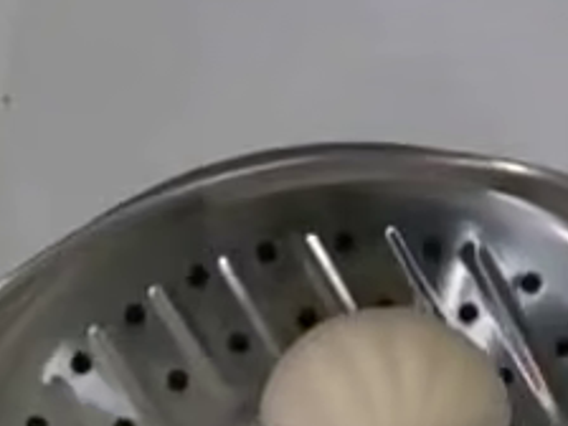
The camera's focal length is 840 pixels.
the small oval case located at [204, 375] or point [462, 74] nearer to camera not in this picture
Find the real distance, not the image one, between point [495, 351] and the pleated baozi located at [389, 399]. approx. 57 millimetres
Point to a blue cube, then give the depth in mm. blue cube not found
